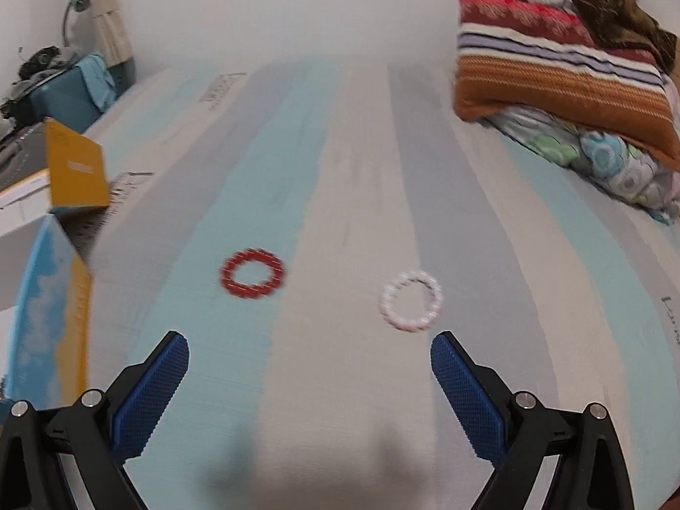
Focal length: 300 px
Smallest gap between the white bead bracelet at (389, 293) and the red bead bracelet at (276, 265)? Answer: 0.110 metres
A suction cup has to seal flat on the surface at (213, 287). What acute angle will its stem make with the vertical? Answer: 0 deg
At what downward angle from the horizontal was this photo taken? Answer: 47 deg
